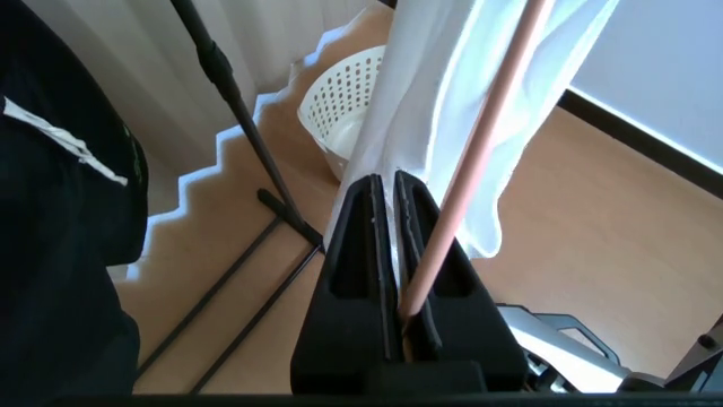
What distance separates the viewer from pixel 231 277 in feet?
3.88

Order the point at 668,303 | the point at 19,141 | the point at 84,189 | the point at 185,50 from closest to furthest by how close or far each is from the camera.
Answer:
1. the point at 19,141
2. the point at 84,189
3. the point at 185,50
4. the point at 668,303

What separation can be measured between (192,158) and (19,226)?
920mm

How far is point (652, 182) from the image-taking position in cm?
126.8

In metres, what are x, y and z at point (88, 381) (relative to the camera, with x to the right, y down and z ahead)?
(-0.310, 0.207, 0.424)

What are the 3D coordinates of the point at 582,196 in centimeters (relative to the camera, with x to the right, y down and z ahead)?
(76.7, -2.0, 125.5)

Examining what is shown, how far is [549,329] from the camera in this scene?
34.90 inches

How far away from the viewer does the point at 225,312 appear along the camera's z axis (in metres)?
1.15

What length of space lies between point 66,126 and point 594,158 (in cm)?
147.0

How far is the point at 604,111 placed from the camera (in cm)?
128.6

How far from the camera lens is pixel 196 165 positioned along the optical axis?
1.24 meters

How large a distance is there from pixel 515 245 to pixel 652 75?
65.5cm

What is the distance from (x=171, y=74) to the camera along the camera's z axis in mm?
975

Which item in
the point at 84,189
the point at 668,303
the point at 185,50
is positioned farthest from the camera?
the point at 668,303

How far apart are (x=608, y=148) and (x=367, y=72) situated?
905mm

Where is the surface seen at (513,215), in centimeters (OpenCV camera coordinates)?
(52.2, 4.4, 123.7)

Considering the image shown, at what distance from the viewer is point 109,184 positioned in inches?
18.83

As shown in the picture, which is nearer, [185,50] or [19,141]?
[19,141]

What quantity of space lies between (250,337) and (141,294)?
376mm

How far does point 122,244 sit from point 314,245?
2.259 feet

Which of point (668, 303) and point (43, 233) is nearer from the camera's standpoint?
point (43, 233)

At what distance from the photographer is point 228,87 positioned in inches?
19.86

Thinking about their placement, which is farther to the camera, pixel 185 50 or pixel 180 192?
pixel 180 192
